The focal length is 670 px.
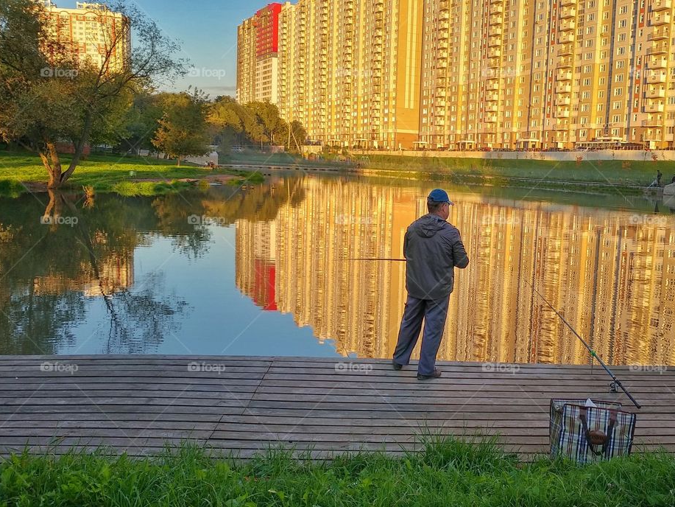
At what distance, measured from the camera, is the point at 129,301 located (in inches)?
520

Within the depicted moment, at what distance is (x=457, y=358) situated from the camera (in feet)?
32.9

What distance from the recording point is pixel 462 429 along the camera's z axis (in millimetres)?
5923

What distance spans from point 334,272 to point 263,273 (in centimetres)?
179

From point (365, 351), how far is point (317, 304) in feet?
10.9

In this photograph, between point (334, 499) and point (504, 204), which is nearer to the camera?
point (334, 499)

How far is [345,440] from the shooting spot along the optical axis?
5672 mm

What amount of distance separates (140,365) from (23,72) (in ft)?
107

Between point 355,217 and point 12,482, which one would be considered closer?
point 12,482

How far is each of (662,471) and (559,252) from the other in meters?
17.3

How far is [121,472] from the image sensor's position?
452 centimetres

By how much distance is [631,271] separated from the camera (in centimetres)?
1813

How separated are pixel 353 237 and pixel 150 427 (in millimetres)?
17801

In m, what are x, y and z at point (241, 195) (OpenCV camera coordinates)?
(-6.03, -3.64, 41.95)

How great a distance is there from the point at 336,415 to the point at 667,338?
7.77 meters

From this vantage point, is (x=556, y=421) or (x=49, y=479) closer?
(x=49, y=479)

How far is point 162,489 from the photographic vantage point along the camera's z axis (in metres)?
4.39

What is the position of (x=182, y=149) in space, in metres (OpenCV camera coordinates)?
(-15.23, -10.26, 65.61)

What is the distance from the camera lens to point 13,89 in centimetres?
3420

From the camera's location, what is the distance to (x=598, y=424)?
17.0ft

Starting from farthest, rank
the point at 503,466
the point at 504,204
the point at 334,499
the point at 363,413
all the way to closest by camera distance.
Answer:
1. the point at 504,204
2. the point at 363,413
3. the point at 503,466
4. the point at 334,499

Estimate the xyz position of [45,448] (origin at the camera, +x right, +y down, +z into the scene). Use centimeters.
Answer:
(-233, 155, 530)

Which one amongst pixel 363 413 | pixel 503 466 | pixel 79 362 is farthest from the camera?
pixel 79 362
